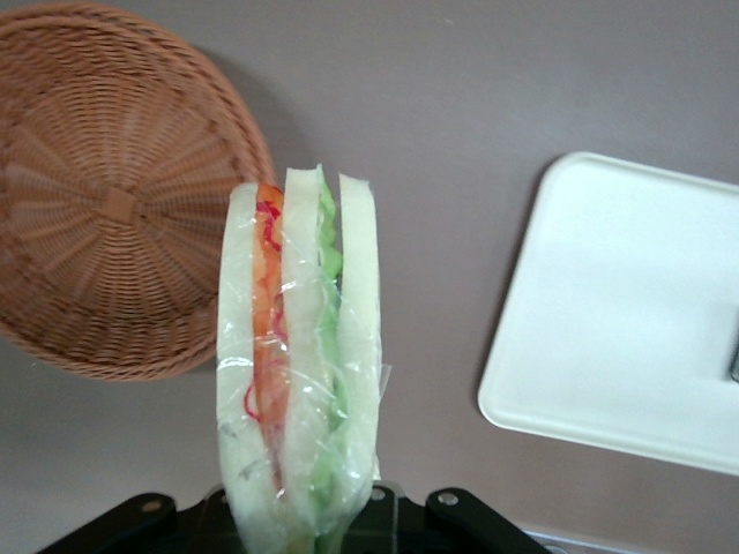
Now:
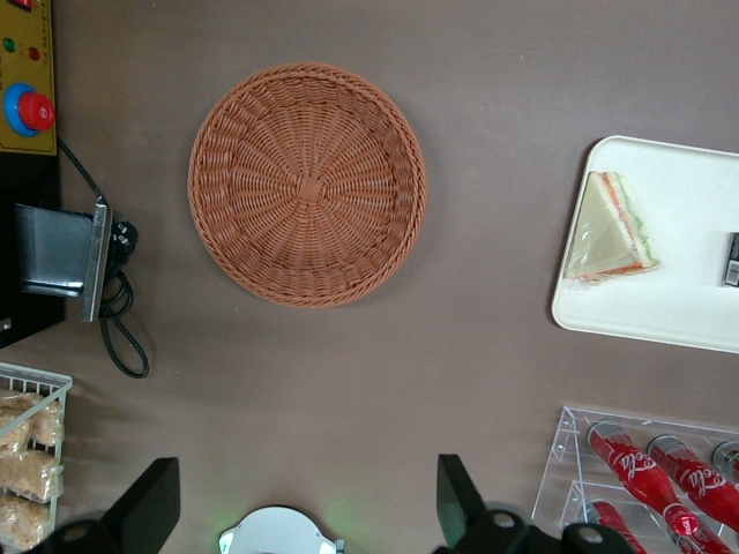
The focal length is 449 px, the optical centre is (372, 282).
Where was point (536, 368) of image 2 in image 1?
[455, 472]
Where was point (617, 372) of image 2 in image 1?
[568, 484]
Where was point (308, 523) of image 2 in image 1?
out of view
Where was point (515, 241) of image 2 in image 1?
[430, 298]
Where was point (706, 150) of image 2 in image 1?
[720, 185]
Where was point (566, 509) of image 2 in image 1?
out of view
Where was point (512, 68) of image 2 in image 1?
[432, 39]
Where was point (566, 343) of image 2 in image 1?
[499, 442]
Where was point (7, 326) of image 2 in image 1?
out of view
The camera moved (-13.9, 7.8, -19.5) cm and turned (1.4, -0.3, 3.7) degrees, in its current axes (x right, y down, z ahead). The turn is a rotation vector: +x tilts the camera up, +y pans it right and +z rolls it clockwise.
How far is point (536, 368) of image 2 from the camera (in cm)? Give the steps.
In image 1: (455, 472)
Lens distortion: small
With the camera's turn undone = (455, 472) rotated by (-1.4, 0.3, -3.7) degrees = (471, 479)
Parallax in y = 479 - 368 = 111 px
Pixels from centre = 479 - 282 = 197 px
Depth = (focal length * move down - pixels from centre * move ahead) / parallax = (449 * 7.8 - 197 * (-19.5)) / 111 = (3502.2 - (-3841.5)) / 111 = 7343.7 / 111 = 66.2 cm
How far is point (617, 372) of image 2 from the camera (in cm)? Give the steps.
In image 1: (568, 484)
Lens distortion: small
With the camera's turn undone = (568, 484) rotated by (-1.4, 0.3, -3.7) degrees = (586, 484)
Parallax in y = 484 - 372 = 112 px
Pixels from centre = 484 - 282 = 202 px
Depth = (focal length * move down - pixels from centre * move ahead) / parallax = (449 * 7.8 - 202 * (-19.5)) / 112 = (3502.2 - (-3939)) / 112 = 7441.2 / 112 = 66.4 cm
